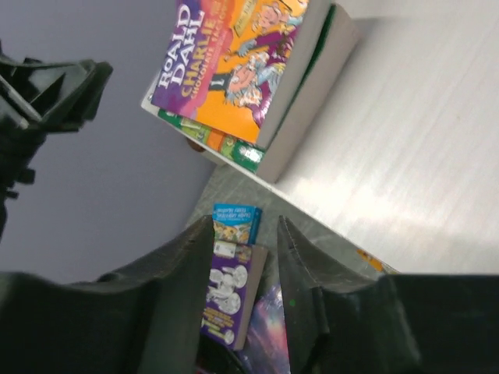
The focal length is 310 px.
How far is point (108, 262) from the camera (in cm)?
80.1
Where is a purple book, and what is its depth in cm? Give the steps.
Position in the image: (238, 264)
Edge pixels: (217, 341), (241, 244)
Size in the image = √((241 - 217)² + (341 - 244)²) = 100 px
Physical size ≈ 19.5 cm
Depth = focal length · physical size / size in the image = 310 · 19.5 / 100 = 60.5 cm
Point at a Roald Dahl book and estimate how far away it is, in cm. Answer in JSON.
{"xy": [228, 58], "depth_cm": 25.2}
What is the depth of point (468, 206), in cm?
14.7
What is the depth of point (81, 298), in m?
0.044
